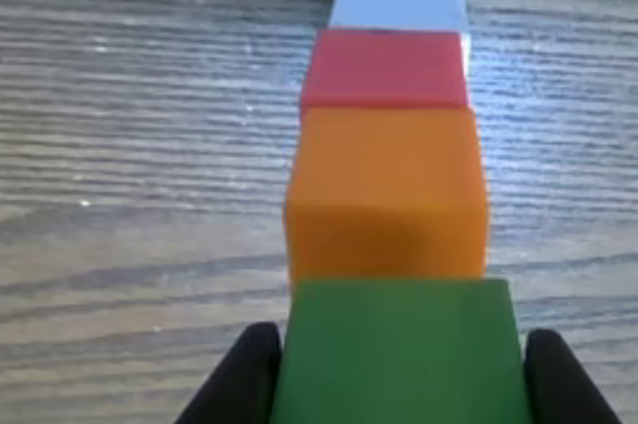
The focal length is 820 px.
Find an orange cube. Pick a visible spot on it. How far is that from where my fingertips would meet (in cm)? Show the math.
Where the fingertips would meet: at (400, 374), depth ~ 9.9 cm
Orange cube: at (387, 200), depth ~ 10.9 cm
Ahead = object depth - fingertip depth = 10.9 - 9.9 = 1.0 cm
Right of the fingertips ~ -0.2 cm
Down from the fingertips ~ -2.0 cm
Total distance = sqrt(ahead**2 + right**2 + down**2) = sqrt(1.0**2 + (-0.2)**2 + (-2.0)**2) = 2.2 cm
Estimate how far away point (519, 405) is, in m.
0.082
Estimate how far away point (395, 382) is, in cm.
8.4
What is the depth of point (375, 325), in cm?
9.0
